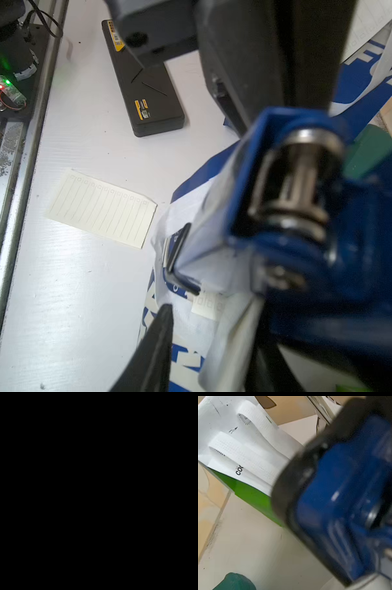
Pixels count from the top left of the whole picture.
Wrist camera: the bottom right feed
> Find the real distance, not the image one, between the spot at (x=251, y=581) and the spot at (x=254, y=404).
291 mm
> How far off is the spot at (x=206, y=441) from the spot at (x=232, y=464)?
40 mm
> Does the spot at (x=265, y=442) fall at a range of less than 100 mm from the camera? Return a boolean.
false
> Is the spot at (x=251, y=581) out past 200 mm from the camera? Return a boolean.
true
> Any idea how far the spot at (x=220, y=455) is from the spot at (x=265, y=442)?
65 mm
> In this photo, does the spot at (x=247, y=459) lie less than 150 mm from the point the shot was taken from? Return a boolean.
false
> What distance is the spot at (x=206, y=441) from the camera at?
306 mm
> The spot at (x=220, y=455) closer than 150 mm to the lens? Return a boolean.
false
